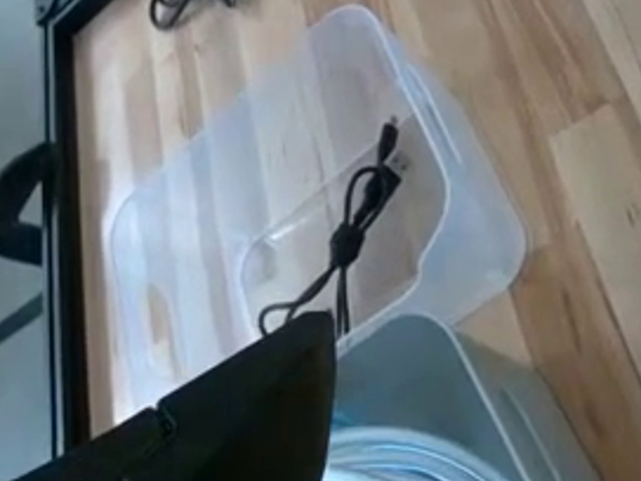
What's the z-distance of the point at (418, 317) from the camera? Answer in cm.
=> 28 centimeters
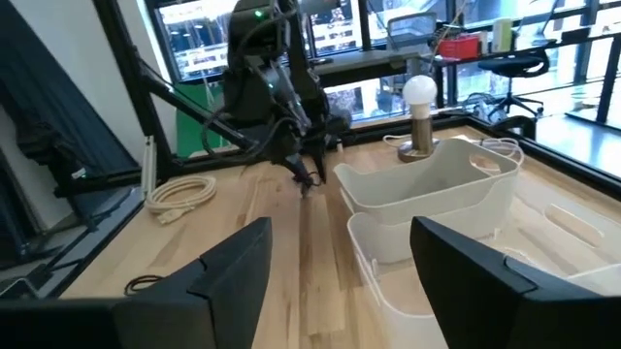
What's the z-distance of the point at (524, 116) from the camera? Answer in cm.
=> 63 centimeters
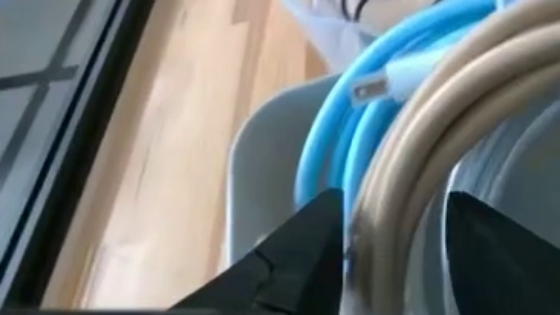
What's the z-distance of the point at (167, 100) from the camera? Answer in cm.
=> 31 centimeters
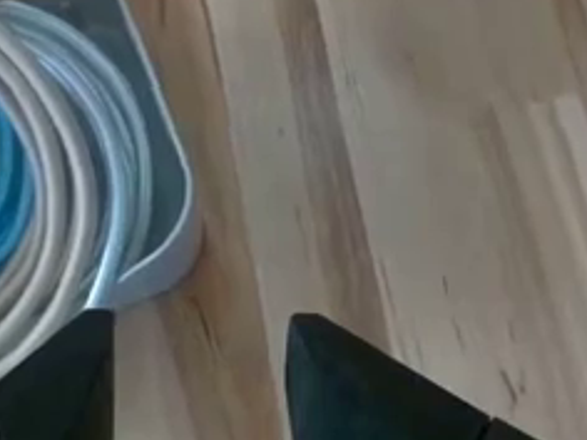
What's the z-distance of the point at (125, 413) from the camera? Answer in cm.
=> 31 centimeters
